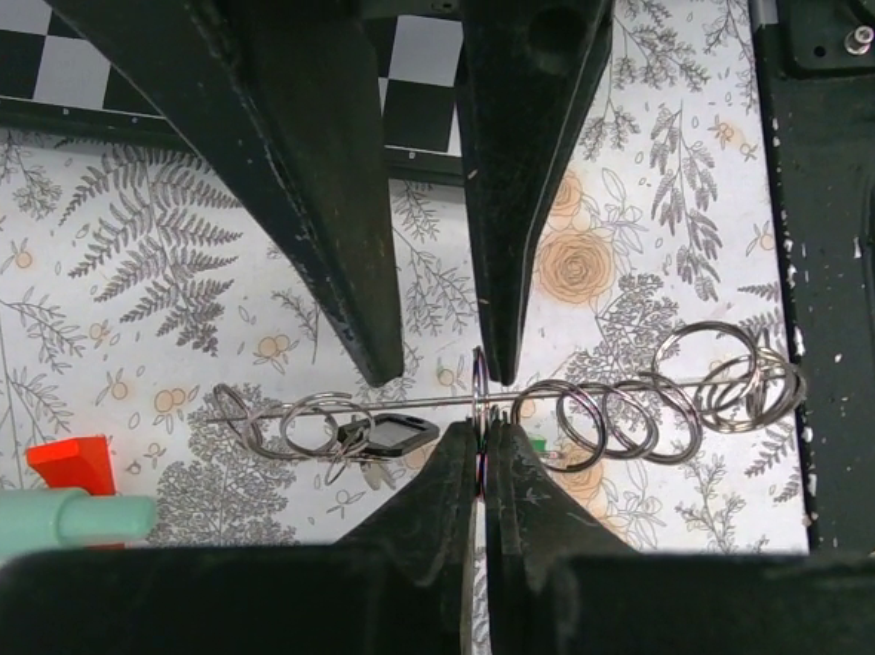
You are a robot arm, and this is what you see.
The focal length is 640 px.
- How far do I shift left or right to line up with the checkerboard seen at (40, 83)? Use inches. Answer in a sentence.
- Lining my fingers up with the checkerboard seen at (40, 83) takes a sideways move of 9.2 in to the left.
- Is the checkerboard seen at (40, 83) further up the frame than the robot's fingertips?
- Yes.
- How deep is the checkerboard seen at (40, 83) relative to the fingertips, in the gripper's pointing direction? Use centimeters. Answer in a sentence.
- Only counting the approach direction, the checkerboard seen at (40, 83) is forward of the fingertip plane by 23.3 cm.
